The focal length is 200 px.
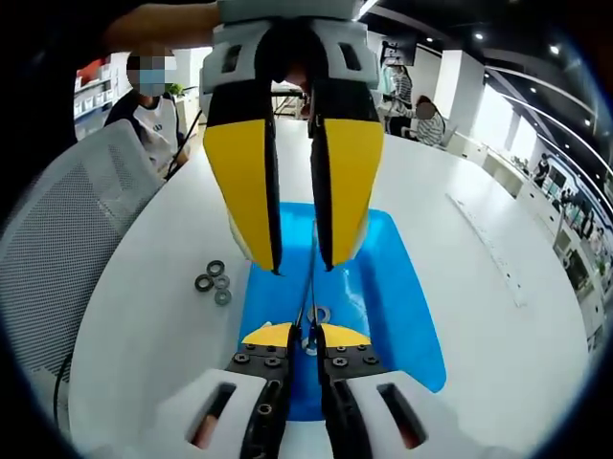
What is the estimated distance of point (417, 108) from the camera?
1572 mm

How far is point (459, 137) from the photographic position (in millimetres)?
2540

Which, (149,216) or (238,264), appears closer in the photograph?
(238,264)

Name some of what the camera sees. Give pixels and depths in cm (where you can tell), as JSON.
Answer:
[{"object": "blue container", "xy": [393, 286], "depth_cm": 16.0}, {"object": "white power strip", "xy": [488, 244]}, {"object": "mesh chair", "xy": [56, 269]}]

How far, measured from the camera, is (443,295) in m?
0.185

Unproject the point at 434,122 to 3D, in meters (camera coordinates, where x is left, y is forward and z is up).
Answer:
(-1.374, 1.648, 1.210)

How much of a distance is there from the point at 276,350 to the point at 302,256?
0.131 meters

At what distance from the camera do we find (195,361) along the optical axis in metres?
0.116

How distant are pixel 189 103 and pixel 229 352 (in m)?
3.596

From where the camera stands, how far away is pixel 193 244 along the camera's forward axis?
203 mm

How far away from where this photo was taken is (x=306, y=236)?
203 millimetres

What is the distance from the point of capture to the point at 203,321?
0.468 feet

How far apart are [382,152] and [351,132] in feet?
1.717

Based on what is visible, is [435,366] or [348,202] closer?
[348,202]

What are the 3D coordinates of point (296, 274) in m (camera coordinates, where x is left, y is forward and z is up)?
(0.011, 0.189, -0.039)

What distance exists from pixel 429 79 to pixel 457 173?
4.133 m

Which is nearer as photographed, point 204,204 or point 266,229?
point 266,229

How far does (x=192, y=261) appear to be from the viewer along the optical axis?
7.33 inches
